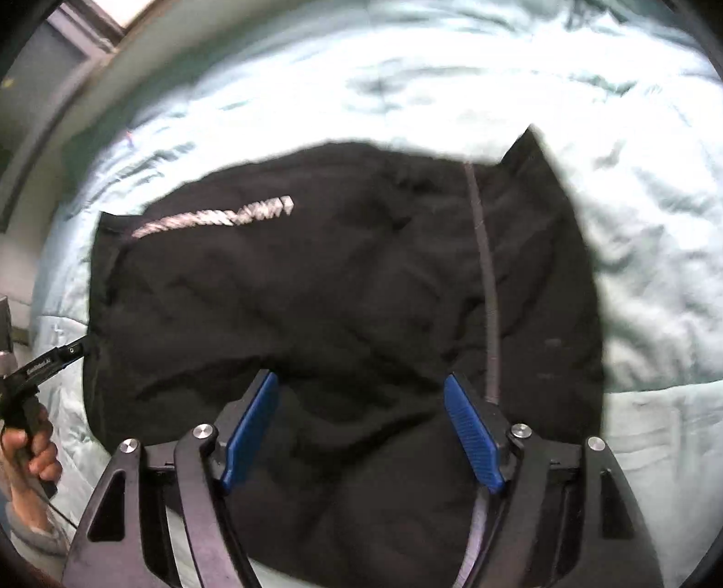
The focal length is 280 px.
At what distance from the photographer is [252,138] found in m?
0.285

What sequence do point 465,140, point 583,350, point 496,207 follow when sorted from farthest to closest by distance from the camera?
1. point 465,140
2. point 496,207
3. point 583,350

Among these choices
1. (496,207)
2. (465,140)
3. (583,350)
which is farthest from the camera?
(465,140)

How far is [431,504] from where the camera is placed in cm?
12.1

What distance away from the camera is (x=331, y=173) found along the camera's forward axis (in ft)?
0.516

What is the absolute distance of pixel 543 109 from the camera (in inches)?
6.88

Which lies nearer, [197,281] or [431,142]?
[197,281]

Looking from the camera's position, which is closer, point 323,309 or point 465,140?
point 323,309

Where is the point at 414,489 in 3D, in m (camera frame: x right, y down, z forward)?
(0.030, 0.109, 0.127)

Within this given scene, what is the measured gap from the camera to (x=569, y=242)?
5.44 inches

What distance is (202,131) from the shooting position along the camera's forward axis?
1.058 ft

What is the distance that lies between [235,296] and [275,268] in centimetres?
2.9

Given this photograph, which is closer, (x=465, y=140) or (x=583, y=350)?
(x=583, y=350)

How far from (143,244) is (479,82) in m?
0.340

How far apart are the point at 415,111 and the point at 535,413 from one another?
0.864 feet

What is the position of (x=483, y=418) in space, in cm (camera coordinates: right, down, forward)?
(3.9, 3.9, 7.7)

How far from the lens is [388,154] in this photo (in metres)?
0.173

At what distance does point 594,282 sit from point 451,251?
100 mm

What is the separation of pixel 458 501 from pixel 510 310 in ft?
0.365

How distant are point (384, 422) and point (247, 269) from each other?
0.368ft

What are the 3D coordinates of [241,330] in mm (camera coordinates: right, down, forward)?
(-66, 20, 145)

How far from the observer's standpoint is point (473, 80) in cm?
20.6

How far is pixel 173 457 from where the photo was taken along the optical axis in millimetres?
59
